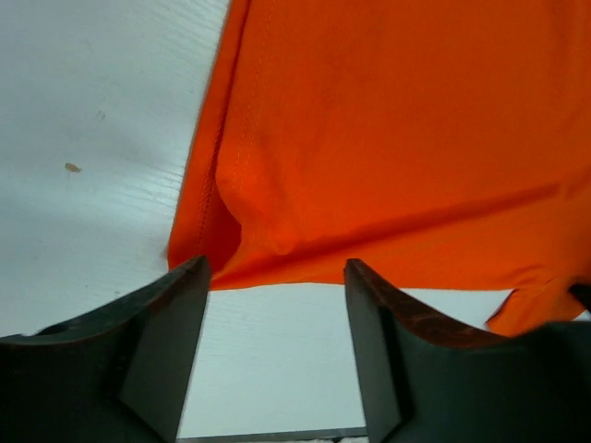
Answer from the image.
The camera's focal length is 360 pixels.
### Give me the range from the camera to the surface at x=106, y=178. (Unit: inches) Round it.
7 inches

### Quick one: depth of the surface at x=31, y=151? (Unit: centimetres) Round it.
17 centimetres

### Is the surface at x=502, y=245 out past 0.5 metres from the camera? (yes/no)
no

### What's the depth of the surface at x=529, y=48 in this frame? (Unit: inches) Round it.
9 inches

